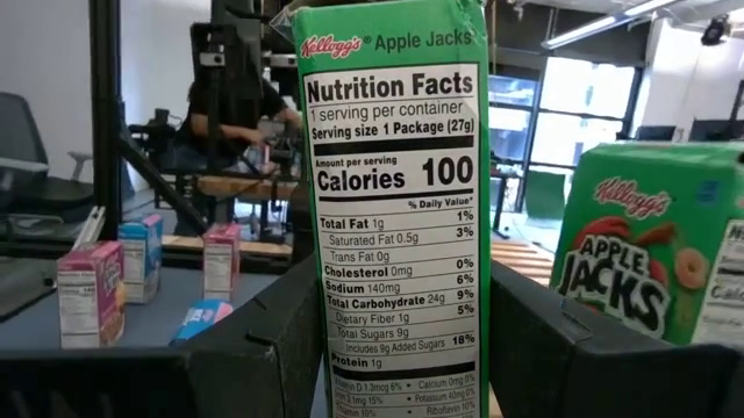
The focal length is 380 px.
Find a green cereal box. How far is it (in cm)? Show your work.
Location: (393, 53)
Edges: (313, 211), (489, 208)
Size in the image = sqrt((489 - 313)**2 + (211 - 208)**2) = 176 px
Real size ~ 3.8 cm
Depth = focal length * real size / size in the image = 380 * 3.8 / 176 = 8.2 cm
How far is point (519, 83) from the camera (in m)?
4.343
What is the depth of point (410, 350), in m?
0.085
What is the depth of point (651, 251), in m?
0.125
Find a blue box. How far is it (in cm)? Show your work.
Location: (141, 232)
Edges: (140, 220), (140, 302)
Size in the image = 302 - 220 = 82 px
Real size ~ 12.4 cm
Depth = focal length * real size / size in the image = 380 * 12.4 / 82 = 57.5 cm
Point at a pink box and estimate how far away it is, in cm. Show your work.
Location: (91, 294)
Edges: (58, 297), (125, 293)
Size in the image = sqrt((125 - 58)**2 + (297 - 293)**2) = 67 px
Real size ~ 7.4 cm
Depth = focal length * real size / size in the image = 380 * 7.4 / 67 = 42.0 cm
